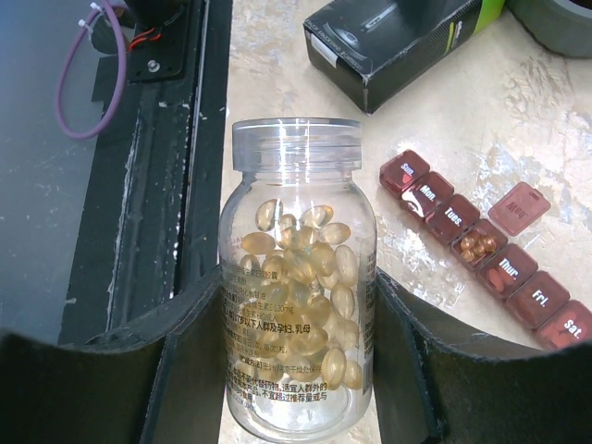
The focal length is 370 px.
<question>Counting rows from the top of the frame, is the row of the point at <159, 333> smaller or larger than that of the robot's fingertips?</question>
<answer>The row number is larger for the point at <159, 333>.</answer>
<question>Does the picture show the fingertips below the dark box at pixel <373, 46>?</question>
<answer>Yes.</answer>
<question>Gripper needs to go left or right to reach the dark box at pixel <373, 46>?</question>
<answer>Right!</answer>
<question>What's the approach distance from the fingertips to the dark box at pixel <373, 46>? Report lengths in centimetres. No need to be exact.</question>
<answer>Something like 25 cm.</answer>
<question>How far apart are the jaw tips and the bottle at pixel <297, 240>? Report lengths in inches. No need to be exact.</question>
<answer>2 in, roughly.</answer>
